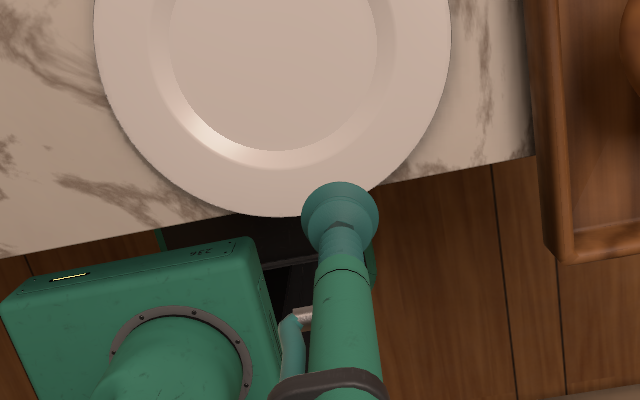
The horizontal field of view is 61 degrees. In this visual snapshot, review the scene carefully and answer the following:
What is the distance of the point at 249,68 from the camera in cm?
50.4

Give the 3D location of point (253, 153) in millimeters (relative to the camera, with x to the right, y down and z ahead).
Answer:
(-64, -45, 528)

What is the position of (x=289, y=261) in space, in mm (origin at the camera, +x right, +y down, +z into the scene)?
(-72, 144, 1283)

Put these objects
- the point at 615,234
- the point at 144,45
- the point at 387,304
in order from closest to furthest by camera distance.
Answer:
the point at 144,45, the point at 615,234, the point at 387,304

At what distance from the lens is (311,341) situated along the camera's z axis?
0.140 m

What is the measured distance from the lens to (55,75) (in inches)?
20.27

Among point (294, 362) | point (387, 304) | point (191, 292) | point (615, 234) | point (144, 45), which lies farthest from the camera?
point (387, 304)

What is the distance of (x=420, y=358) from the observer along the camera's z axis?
1680 millimetres

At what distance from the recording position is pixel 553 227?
1.691 feet

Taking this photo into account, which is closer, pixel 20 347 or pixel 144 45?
pixel 144 45

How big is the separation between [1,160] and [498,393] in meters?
1.601

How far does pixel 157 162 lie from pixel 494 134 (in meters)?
0.325

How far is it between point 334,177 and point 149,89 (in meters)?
0.191

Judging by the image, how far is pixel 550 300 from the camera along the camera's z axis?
1.605 m

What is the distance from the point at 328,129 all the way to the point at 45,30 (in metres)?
0.275

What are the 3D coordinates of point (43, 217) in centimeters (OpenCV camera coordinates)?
(-28.5, 1.8, 56.3)

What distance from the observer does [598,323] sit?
162.7 cm

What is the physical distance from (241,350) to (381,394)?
0.560m

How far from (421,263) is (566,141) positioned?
44.18 inches

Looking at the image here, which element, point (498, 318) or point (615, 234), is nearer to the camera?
point (615, 234)

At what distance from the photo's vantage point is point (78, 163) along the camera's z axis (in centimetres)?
54.3

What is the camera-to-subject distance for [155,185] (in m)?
0.549

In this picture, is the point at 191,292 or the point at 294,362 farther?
the point at 191,292
